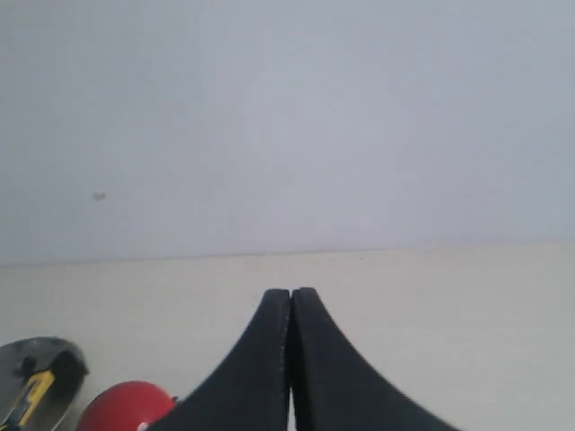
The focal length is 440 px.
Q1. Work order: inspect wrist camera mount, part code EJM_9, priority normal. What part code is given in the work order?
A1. The part code in the work order is EJM_9.

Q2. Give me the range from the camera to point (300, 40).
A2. 0.520 m.

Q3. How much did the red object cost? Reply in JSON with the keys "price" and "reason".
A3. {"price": null, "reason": "The photo doesn't show what the red object cost."}

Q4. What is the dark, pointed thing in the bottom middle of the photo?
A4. It looks like the gripper's own fingers, meeting at a point.

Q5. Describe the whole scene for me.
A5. The view shows a mostly bare, pale surface with a plain, light bluish-grey wall behind it. A dark gripper reaches in from the bottom, and a few objects, including a rounded red one and a dark one with a yellow part, are partly visible in the lower left.

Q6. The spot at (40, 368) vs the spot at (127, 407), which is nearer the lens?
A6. The spot at (127, 407).

